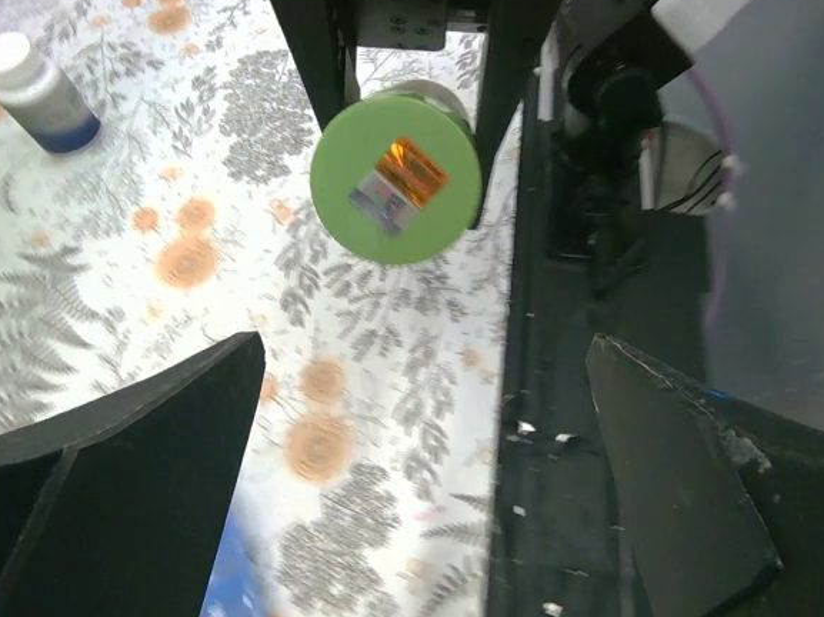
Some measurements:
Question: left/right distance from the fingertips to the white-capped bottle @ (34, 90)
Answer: Maybe 289 mm left.

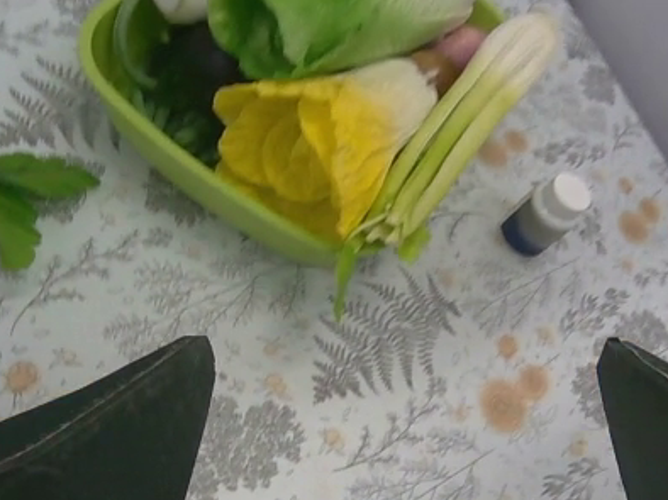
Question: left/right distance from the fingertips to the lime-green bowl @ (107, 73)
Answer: Maybe 224 mm left.

